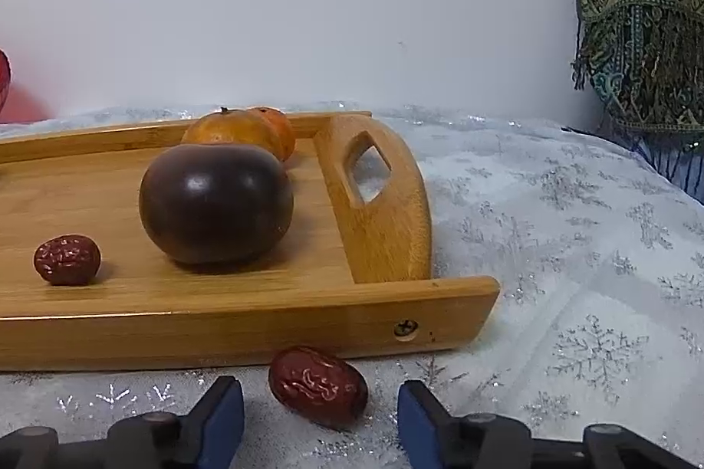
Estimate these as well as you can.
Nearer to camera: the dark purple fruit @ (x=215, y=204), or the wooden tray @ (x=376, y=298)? The wooden tray.
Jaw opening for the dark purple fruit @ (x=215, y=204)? 6.3 cm.
